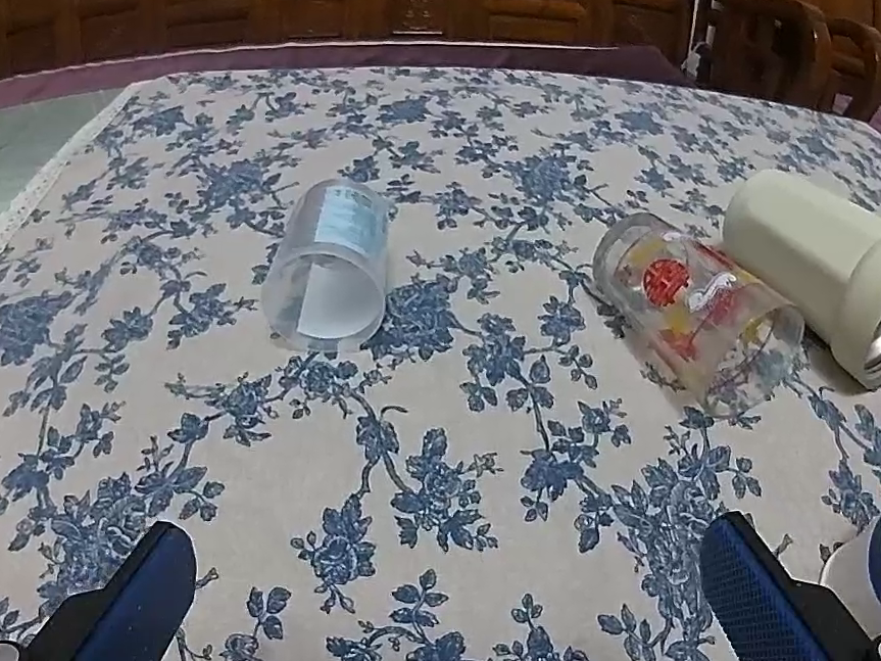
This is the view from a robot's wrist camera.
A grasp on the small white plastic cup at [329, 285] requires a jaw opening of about 5.4 centimetres.
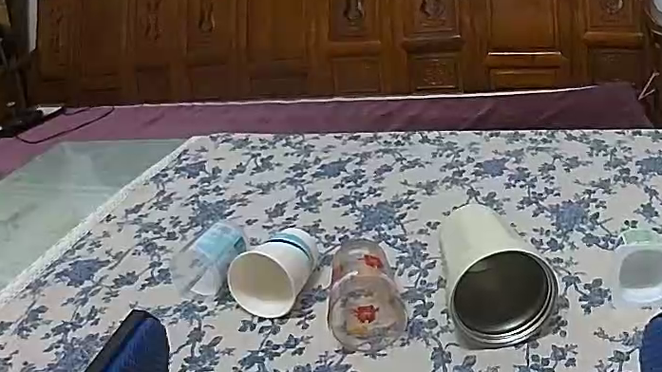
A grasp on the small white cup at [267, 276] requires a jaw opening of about 6.4 centimetres.
